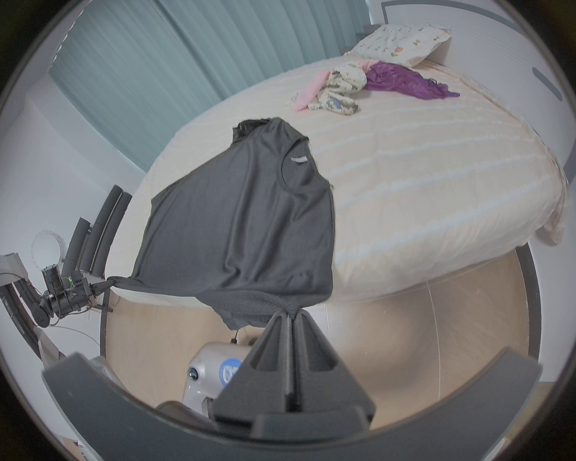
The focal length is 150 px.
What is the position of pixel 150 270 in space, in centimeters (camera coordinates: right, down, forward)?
(-37.7, 10.8, 33.2)

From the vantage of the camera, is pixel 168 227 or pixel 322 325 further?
pixel 322 325

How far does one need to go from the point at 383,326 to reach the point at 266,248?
0.52 meters

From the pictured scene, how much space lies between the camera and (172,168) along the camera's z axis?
0.61m

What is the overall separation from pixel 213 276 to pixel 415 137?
18.59 inches

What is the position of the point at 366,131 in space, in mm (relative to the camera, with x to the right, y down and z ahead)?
(173, -217, 283)

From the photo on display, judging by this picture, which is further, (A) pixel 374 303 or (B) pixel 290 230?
(A) pixel 374 303

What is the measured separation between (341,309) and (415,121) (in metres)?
0.62

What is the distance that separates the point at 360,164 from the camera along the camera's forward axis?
0.821 ft

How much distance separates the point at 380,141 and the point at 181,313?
118.1cm

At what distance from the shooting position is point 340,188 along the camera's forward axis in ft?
0.79

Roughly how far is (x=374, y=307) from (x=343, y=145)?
1.742ft

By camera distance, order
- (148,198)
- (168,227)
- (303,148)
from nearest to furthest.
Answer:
1. (303,148)
2. (168,227)
3. (148,198)

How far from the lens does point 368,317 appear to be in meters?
0.47

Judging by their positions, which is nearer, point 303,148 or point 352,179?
point 352,179

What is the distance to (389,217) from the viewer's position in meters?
0.19

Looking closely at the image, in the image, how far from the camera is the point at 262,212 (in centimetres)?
27.2

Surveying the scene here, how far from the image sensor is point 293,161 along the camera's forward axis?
0.999ft

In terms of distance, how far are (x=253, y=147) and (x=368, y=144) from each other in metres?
0.28

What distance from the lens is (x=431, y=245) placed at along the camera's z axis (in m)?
0.17

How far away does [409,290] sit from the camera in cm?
46.5

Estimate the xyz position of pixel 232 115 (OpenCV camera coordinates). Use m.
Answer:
(-0.280, -0.577, 0.645)

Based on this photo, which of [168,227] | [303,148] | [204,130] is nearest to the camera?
[303,148]
